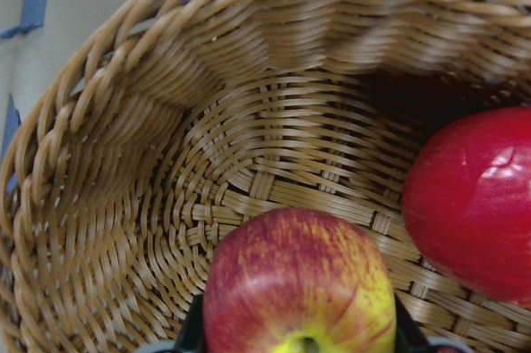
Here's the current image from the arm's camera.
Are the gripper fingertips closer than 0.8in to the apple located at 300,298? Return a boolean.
false

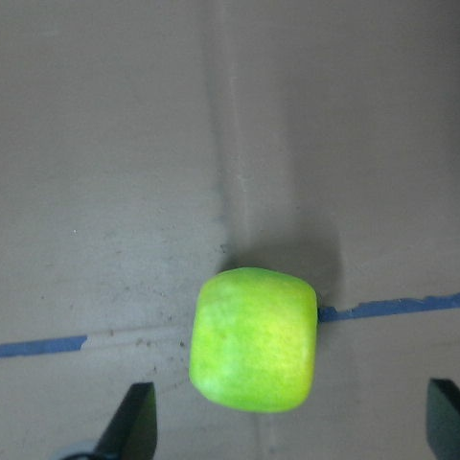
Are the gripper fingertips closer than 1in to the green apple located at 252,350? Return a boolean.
false

